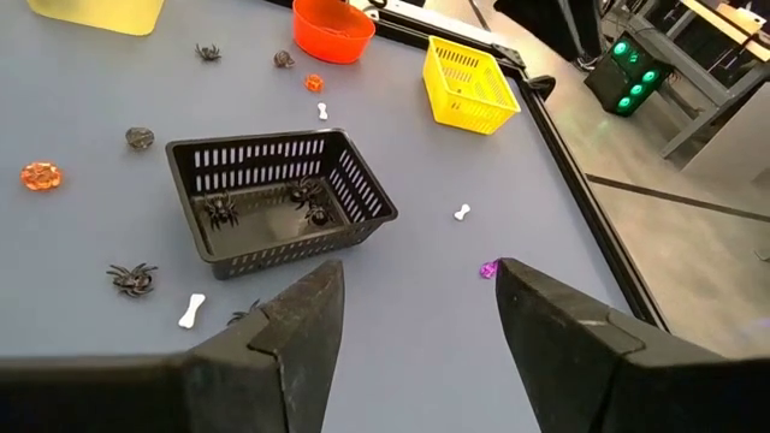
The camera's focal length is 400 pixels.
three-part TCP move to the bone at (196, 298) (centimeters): left by 14.1, down by 9.7 and forward by 14.3
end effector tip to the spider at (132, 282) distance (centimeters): 24.4
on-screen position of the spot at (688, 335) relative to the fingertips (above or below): below
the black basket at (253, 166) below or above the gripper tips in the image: above
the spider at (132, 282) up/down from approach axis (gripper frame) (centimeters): down by 8.2
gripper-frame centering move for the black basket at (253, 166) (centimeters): left by 12.2 and down by 2.5
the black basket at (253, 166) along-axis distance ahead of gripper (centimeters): 23.9
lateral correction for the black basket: left
